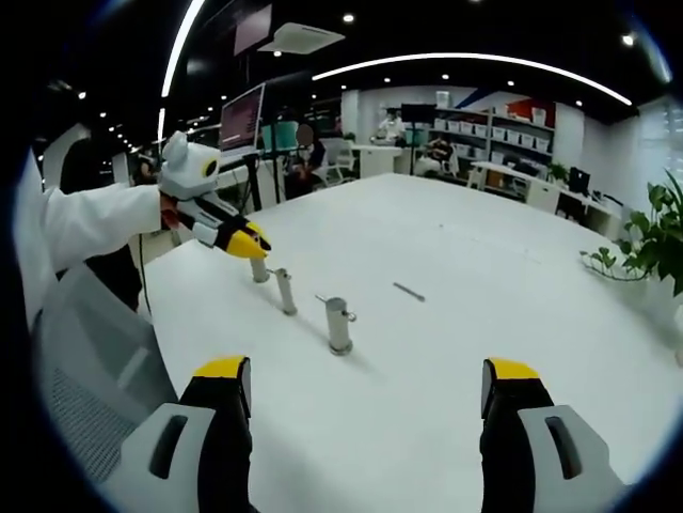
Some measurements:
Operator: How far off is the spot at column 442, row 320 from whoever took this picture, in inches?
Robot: 10.4 inches.
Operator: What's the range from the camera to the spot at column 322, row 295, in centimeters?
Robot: 31.1 centimeters.
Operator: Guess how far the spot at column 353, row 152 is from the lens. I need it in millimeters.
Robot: 3607 millimeters.
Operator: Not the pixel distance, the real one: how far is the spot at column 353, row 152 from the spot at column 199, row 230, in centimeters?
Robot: 386.9 centimeters.
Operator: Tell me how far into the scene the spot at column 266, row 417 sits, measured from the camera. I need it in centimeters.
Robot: 15.7 centimeters.
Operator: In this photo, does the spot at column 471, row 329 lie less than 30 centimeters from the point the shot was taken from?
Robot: Yep.
